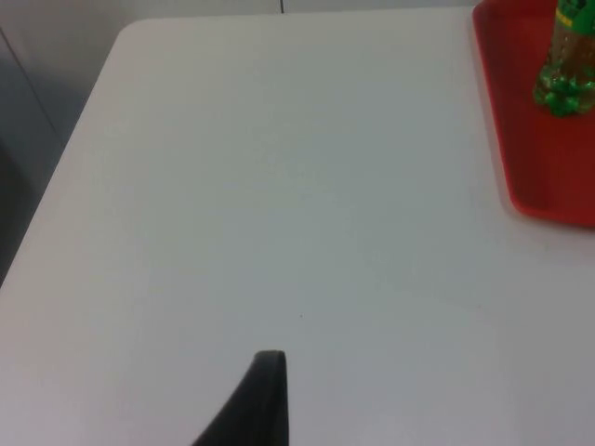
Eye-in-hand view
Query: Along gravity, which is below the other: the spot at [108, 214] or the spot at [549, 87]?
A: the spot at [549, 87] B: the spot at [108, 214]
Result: B
